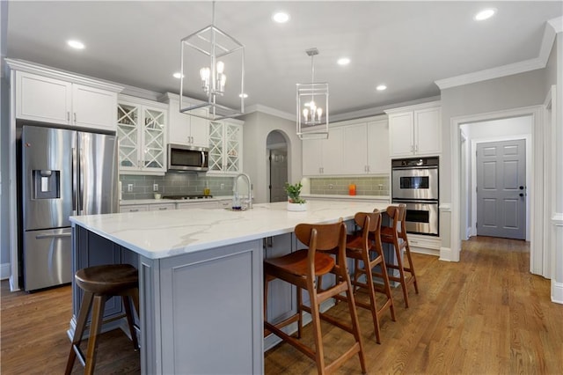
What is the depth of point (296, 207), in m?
2.490
